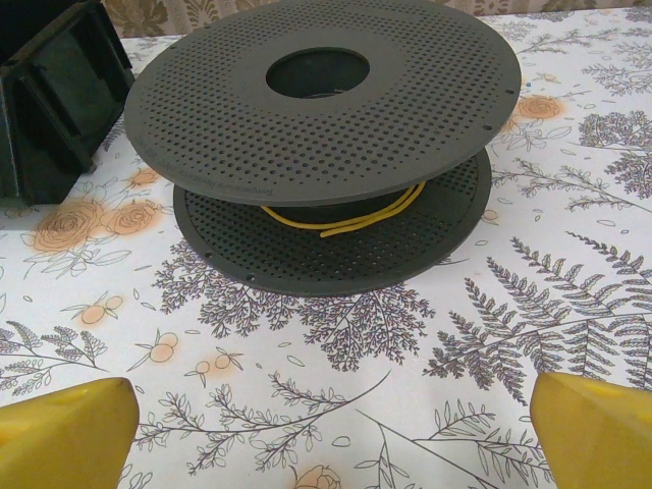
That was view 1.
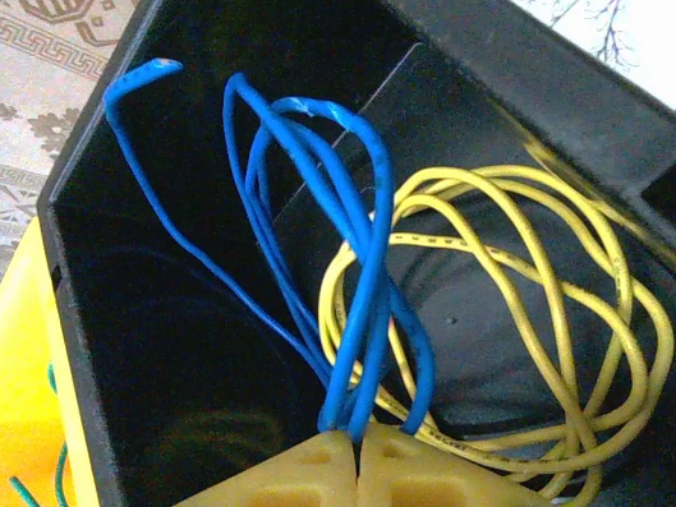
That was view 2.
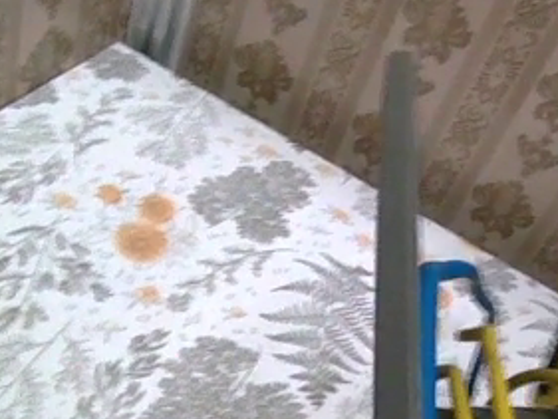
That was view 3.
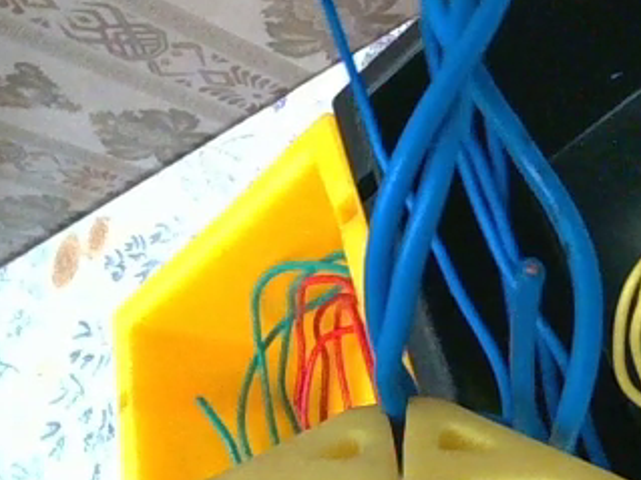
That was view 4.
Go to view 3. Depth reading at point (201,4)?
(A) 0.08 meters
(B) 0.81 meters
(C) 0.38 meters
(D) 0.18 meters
(B)
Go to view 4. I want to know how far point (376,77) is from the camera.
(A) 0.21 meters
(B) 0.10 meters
(A)
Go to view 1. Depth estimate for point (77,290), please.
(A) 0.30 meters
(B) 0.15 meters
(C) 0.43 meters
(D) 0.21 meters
(D)
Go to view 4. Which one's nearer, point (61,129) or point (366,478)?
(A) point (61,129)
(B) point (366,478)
(B)
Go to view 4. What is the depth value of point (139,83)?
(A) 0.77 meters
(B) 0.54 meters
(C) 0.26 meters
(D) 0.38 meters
(D)
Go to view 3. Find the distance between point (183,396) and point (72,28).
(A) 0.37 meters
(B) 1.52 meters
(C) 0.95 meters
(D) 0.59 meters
(A)
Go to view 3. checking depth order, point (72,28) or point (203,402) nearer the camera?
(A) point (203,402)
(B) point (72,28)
(A)
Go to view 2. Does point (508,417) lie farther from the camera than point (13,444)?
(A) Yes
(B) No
(B)
